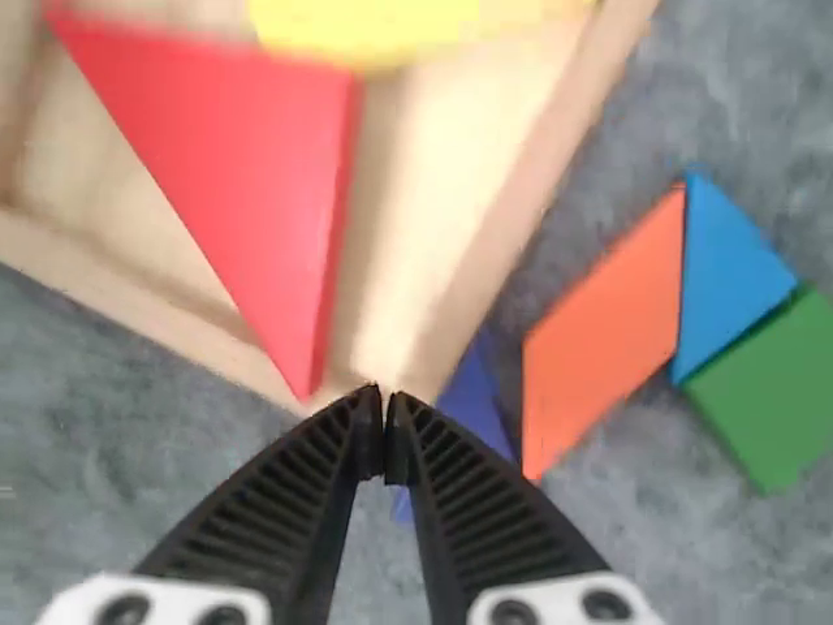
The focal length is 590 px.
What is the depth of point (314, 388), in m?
0.137
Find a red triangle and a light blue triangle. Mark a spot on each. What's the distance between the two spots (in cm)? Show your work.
Red triangle: at (241, 130), depth ≈ 12.4 cm
Light blue triangle: at (736, 279), depth ≈ 13.0 cm
Offset across the image ≈ 11.1 cm
Depth offset = 13.0 - 12.4 = 0.6 cm
Total distance = √(offset across the image² + depth offset²) = √(11.1² + 0.6²) = 11.1 cm
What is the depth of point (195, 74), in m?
0.123
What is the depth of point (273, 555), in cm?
8.1
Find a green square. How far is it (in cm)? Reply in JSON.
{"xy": [764, 393], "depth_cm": 13.4}
